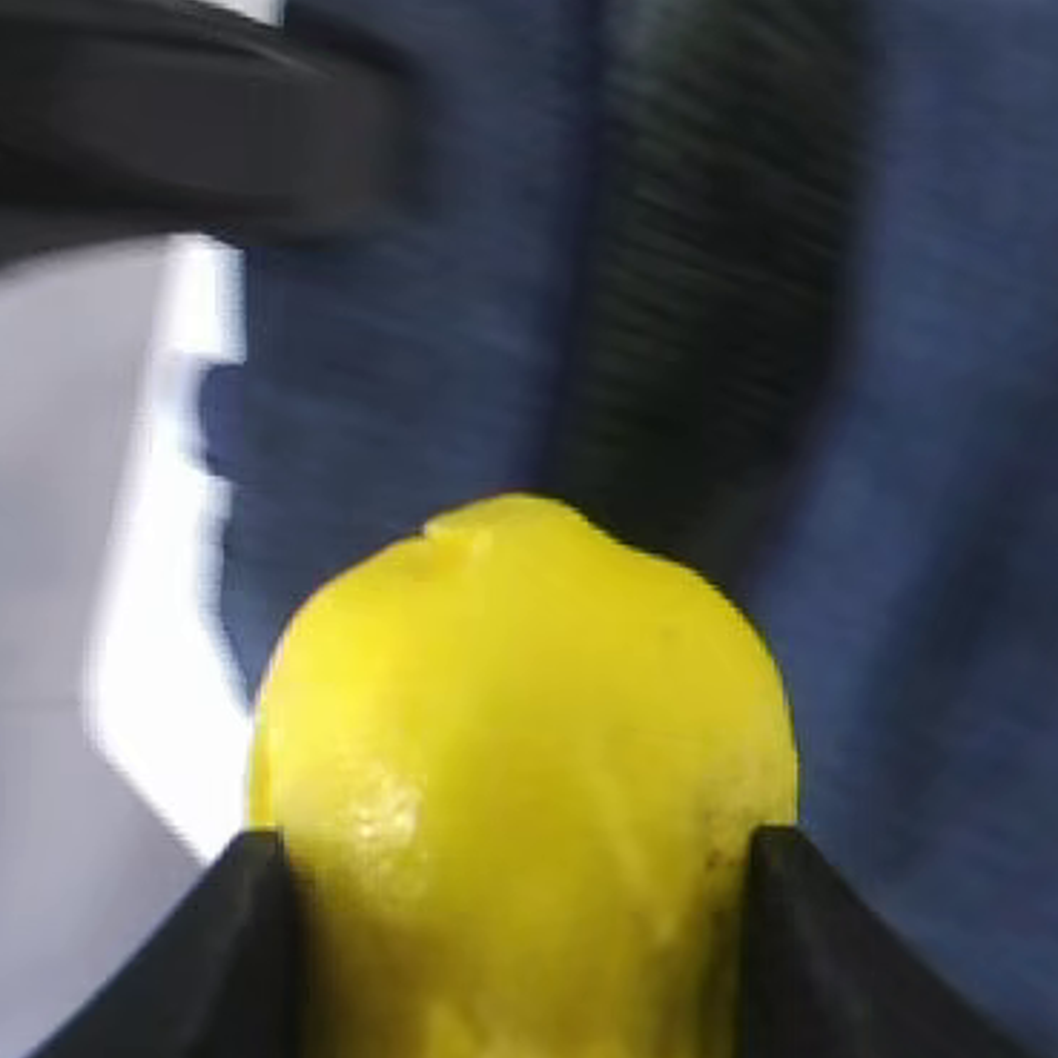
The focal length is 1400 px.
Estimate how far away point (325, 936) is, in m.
0.11
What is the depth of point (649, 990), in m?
0.11
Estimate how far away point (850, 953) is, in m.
0.10
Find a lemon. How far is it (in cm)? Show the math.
Pixel: (523, 752)
Edges: (289, 855), (734, 937)
Apparent size = sqrt((734 - 289)^2 + (937 - 855)^2) = 452 px
Physical size: about 3.6 cm
Distance = focal length * physical size / apparent size = 1400 * 3.6 / 452 = 11.2 cm
